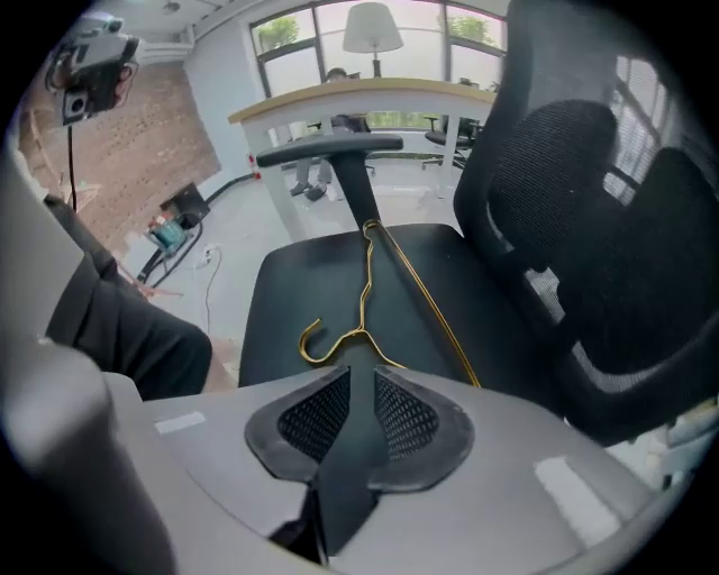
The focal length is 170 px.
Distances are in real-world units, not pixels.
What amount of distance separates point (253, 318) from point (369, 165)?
2.44 meters

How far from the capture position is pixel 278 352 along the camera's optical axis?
0.21 meters

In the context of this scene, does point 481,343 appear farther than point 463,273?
No

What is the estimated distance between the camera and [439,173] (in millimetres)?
1751

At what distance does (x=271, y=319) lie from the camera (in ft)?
0.79

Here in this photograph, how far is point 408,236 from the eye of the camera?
13.19 inches

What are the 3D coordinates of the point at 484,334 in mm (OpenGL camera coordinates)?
(178, -75, -210)

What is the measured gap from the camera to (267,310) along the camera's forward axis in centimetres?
25.1

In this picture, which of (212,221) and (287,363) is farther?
(212,221)

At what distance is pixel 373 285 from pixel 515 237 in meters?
0.26

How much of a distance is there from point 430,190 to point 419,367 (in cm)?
176.3

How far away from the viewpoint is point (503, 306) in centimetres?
23.5

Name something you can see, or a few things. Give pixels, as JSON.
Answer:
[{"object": "hanger", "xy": [376, 286]}]

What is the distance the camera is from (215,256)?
1.10 meters

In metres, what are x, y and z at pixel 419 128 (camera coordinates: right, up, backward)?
(0.902, 2.438, -2.048)

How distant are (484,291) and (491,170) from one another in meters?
0.22

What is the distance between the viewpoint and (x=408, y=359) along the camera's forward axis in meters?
0.20
